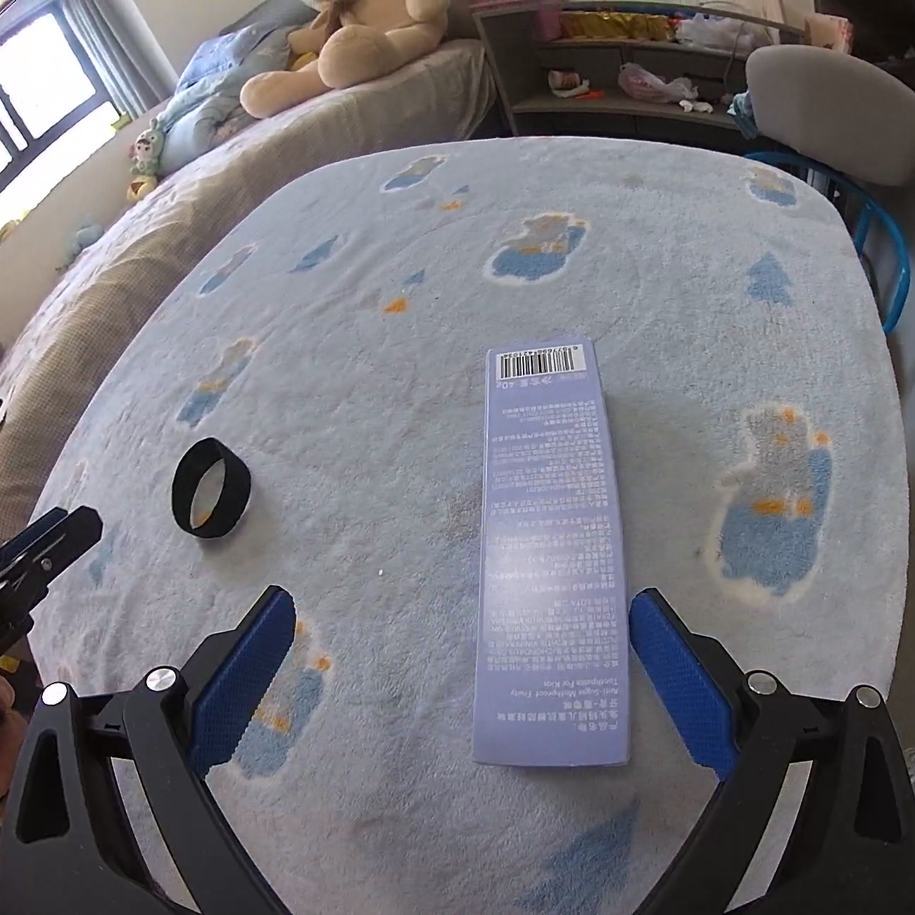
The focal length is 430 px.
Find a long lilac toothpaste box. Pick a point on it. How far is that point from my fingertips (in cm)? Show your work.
Where the fingertips would meet: at (467, 590), depth ≈ 12.9 cm
Long lilac toothpaste box: at (550, 556), depth ≈ 12.4 cm
Forward = object depth − fingertip depth = 12.4 − 12.9 = -0.5 cm
Right of the fingertips ≈ 2.4 cm
Down from the fingertips ≈ -1.1 cm
Total distance = √(forward² + right² + down²) = √((-0.5)² + 2.4² + (-1.1)²) = 2.7 cm
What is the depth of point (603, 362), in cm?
19.4
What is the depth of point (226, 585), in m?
0.191
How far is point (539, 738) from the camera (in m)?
0.098
